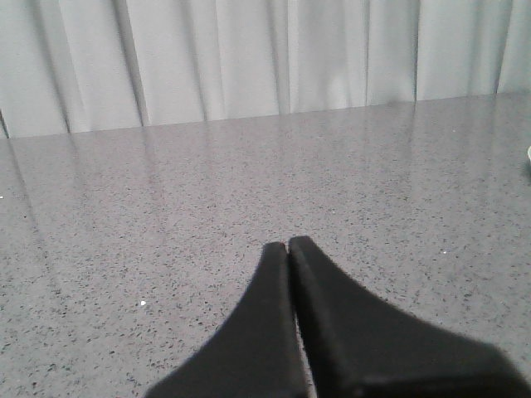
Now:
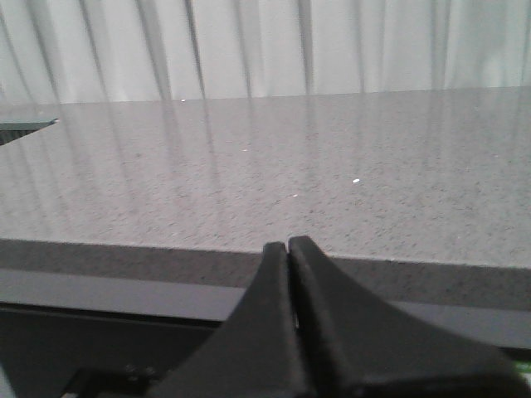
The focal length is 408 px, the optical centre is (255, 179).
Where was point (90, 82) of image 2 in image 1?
out of view
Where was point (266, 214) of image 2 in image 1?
out of view
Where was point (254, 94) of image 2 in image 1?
[70, 126]
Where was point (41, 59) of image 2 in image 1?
out of view
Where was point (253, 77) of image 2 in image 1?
[66, 105]
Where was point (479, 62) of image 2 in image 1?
[323, 83]
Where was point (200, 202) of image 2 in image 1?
out of view
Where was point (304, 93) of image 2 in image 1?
[134, 122]
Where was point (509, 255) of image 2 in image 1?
out of view
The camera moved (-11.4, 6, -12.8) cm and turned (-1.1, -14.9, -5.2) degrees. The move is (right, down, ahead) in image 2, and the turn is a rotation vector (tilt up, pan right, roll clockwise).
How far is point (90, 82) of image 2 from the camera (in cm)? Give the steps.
In image 1: out of view, so can't triangulate
Depth by eye ≈ 98.1 cm
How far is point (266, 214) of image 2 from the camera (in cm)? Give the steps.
In image 1: out of view, so can't triangulate
Depth by eye ≈ 39.0 cm
